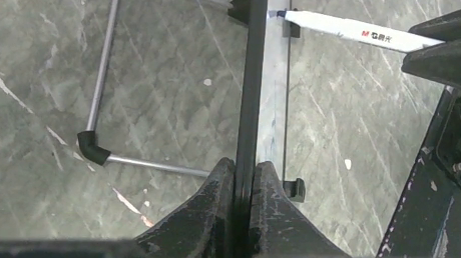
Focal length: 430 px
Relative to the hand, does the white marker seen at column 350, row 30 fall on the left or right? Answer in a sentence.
To line up with the white marker seen at column 350, row 30, the gripper must shift right.
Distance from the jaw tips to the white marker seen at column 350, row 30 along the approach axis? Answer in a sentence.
Along the tool axis, the white marker seen at column 350, row 30 sits beyond the tool tip by 84 millimeters.
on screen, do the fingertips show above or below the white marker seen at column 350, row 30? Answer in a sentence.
The fingertips appear below the white marker seen at column 350, row 30 in the image.
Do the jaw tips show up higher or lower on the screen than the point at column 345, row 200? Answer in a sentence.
In the picture, the jaw tips appear higher than the point at column 345, row 200.
